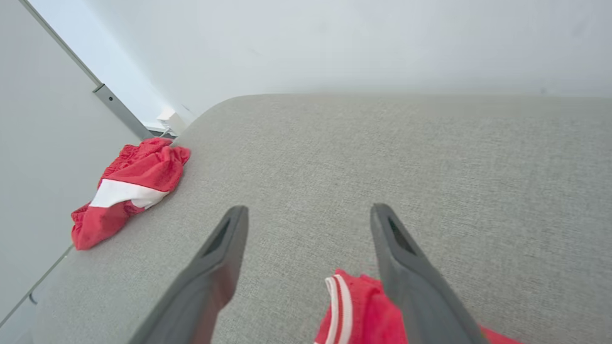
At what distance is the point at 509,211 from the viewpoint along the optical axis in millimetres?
217

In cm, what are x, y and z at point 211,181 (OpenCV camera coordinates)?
(-12.1, 1.3, 40.2)

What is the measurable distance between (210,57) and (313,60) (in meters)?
0.315

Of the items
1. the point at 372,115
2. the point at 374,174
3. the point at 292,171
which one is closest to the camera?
the point at 374,174

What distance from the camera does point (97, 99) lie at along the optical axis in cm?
101.6

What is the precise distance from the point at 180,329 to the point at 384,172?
0.253 meters

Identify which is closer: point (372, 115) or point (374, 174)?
point (374, 174)

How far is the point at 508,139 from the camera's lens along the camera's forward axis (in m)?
0.270

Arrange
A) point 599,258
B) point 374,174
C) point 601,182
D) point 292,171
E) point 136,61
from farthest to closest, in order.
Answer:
point 136,61 > point 292,171 > point 374,174 > point 601,182 > point 599,258

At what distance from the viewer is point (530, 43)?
0.400 m

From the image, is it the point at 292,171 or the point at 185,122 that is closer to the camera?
the point at 292,171

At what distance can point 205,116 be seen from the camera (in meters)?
0.592

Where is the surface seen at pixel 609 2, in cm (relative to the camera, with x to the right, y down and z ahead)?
(33.6, -19.0, 32.9)

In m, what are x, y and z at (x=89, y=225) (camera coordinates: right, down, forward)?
(-0.279, 0.069, 0.398)

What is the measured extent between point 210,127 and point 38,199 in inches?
31.12

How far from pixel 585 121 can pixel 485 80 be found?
9.08 inches

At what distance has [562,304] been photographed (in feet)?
0.537

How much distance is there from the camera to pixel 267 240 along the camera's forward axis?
0.953 feet

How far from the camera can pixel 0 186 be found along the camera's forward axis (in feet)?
2.870

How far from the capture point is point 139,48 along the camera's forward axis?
964 mm

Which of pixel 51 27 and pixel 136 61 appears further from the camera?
pixel 136 61

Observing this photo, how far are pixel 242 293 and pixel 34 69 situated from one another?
3.311 feet

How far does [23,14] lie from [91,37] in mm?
181
